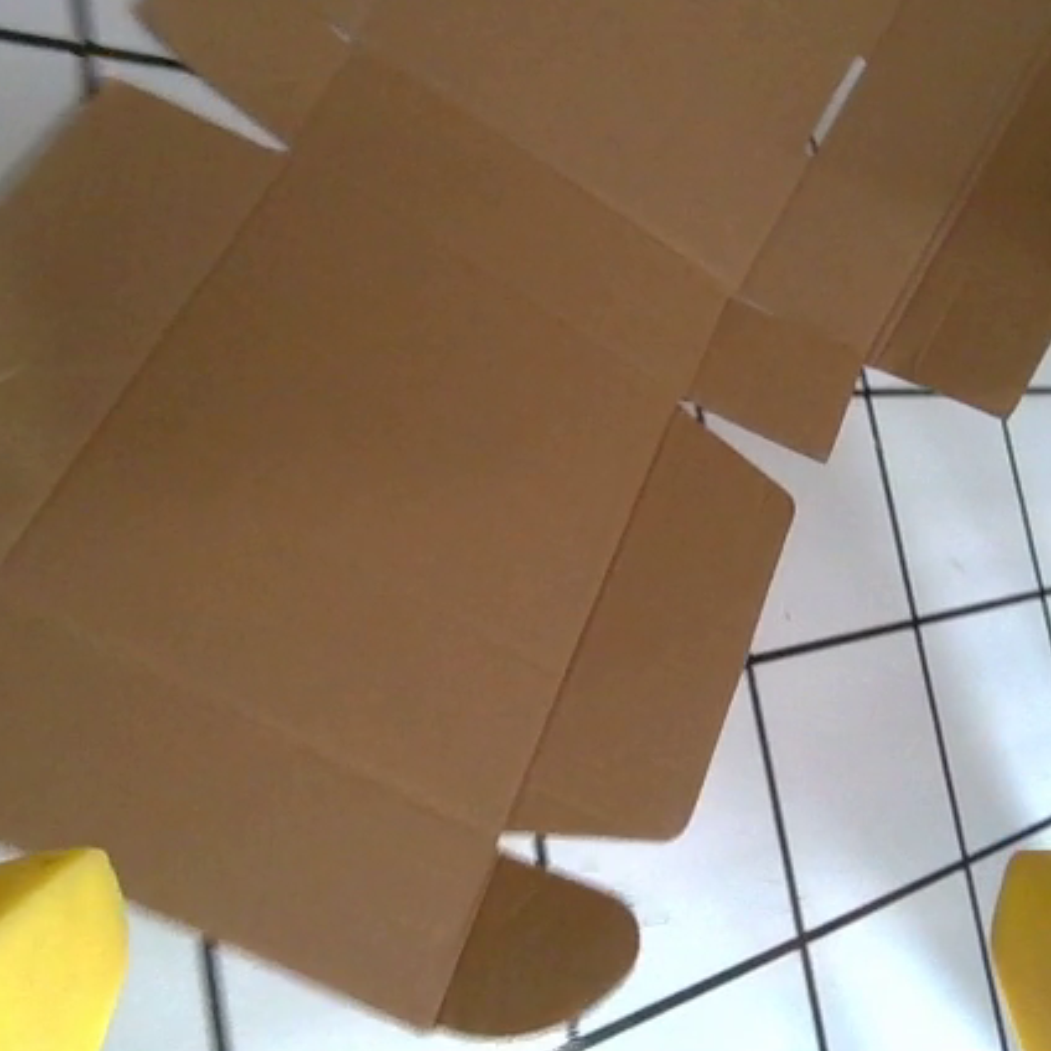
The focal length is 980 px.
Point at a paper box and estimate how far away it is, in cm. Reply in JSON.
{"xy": [373, 437], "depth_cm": 28.7}
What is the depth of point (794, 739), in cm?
36.1
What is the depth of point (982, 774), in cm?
41.7
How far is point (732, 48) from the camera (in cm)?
33.5
